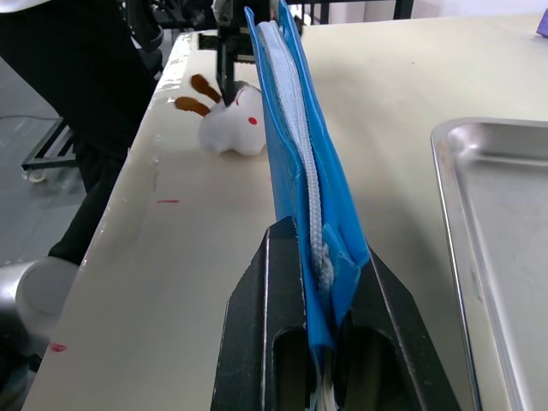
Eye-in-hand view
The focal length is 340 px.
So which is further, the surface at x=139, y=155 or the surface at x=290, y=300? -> the surface at x=139, y=155
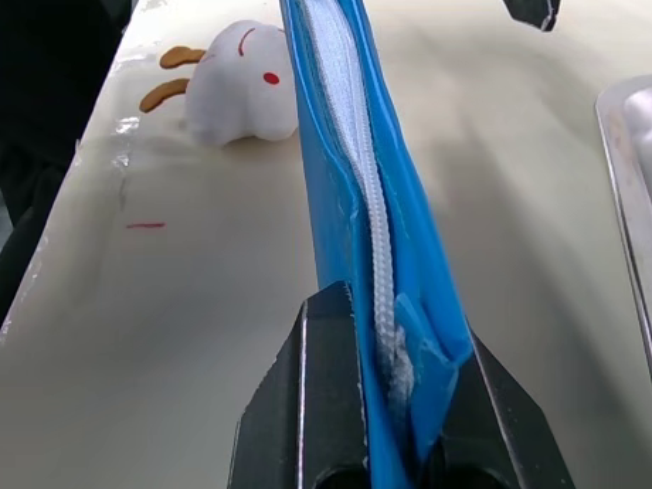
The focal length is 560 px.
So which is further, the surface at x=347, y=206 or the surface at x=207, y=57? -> the surface at x=207, y=57
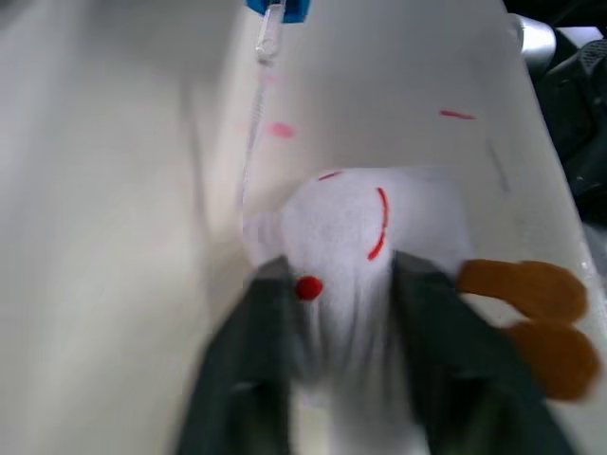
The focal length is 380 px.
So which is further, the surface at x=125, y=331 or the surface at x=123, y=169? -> the surface at x=123, y=169
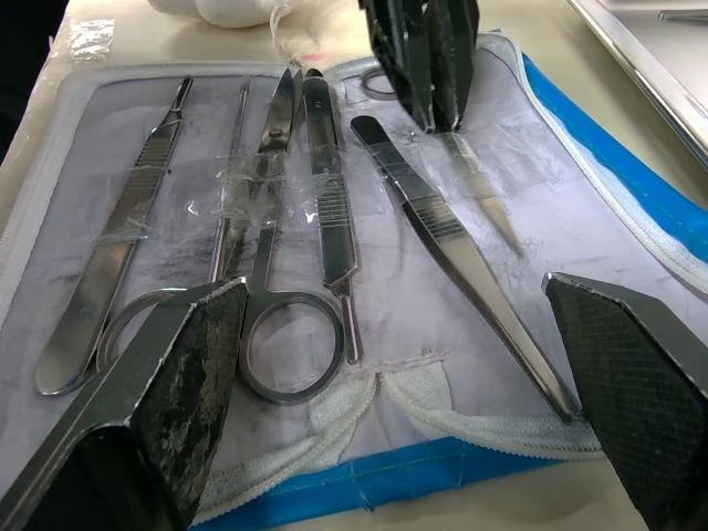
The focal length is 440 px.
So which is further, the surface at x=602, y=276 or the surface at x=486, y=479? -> the surface at x=602, y=276
